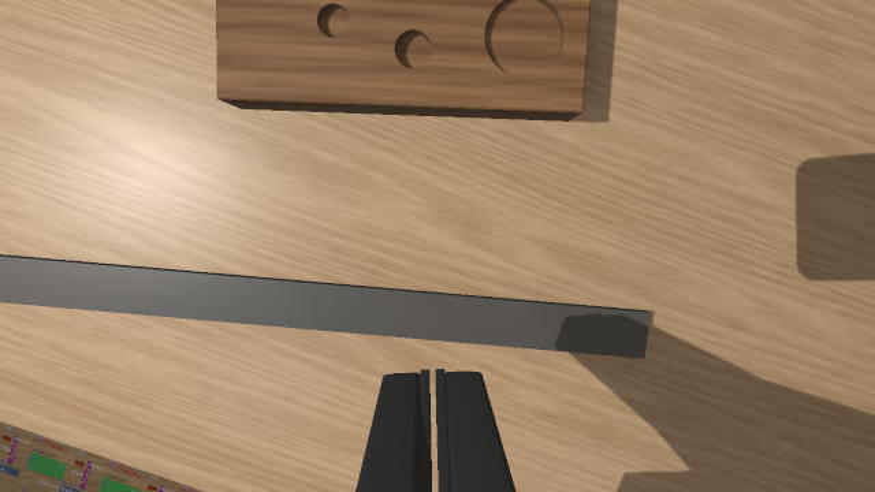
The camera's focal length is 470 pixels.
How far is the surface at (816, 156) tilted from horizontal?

0°

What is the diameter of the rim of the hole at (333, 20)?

1 centimeter

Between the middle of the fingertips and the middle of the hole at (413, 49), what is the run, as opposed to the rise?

8 centimeters

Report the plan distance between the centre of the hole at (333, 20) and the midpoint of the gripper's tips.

9 centimeters

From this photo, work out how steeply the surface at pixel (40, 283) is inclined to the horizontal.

0°

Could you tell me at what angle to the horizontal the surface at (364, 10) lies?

0°

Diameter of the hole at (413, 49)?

1 centimeter

